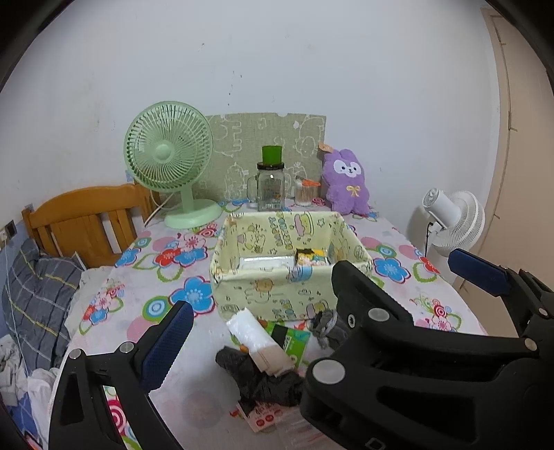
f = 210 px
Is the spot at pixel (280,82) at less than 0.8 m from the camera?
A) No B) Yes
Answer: B
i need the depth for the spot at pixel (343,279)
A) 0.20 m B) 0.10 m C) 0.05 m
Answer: B
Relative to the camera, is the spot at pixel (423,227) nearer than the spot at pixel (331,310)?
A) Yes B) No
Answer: B
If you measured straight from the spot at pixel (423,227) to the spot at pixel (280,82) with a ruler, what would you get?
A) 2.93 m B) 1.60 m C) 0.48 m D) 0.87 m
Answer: D
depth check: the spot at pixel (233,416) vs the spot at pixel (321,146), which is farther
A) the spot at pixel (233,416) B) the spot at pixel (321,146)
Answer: B
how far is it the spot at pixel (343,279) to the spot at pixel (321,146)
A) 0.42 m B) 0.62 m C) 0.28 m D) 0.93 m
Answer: B
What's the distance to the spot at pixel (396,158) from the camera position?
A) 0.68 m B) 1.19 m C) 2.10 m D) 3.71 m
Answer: A
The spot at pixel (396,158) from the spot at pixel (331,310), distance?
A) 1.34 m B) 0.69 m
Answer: B
